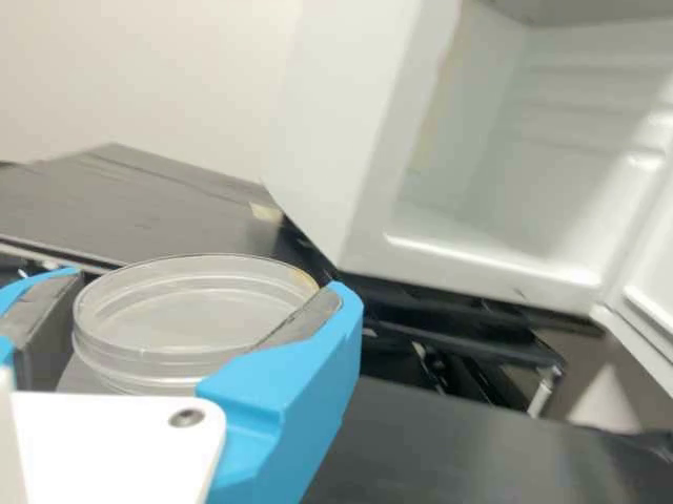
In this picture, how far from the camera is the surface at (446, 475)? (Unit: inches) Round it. 9 inches
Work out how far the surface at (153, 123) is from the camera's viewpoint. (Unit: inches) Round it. 37 inches
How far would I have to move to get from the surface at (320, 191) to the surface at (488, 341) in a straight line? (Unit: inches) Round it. 8 inches
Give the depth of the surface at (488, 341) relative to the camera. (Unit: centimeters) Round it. 45 centimeters
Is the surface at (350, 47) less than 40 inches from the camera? yes
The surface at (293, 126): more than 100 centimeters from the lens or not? no
